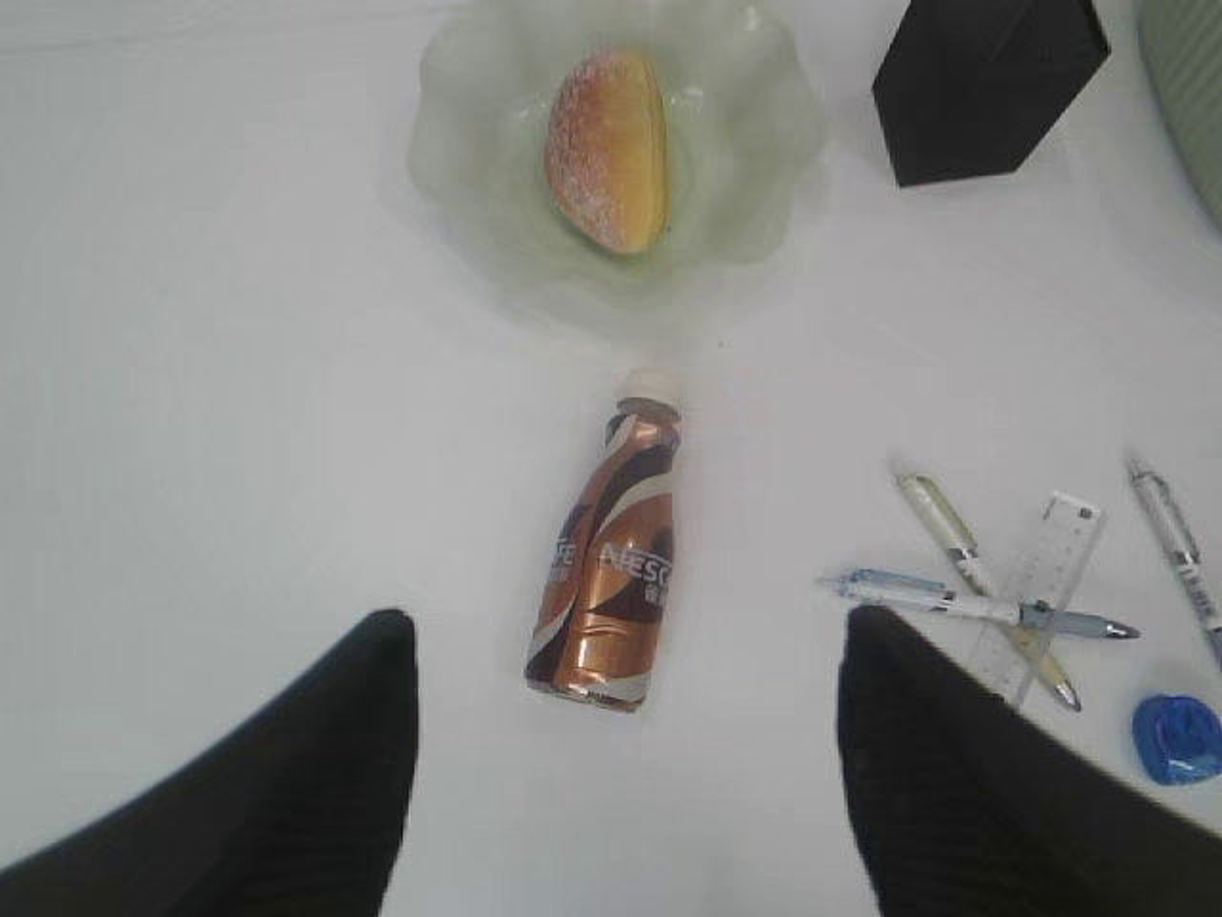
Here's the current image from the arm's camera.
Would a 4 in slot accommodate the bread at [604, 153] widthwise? Yep.
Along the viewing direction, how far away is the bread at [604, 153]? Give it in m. 0.483
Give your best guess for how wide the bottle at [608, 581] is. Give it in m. 0.051
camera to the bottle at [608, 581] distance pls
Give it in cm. 42.1
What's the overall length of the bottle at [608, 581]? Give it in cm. 16.3
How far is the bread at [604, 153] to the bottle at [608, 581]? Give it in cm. 21.9
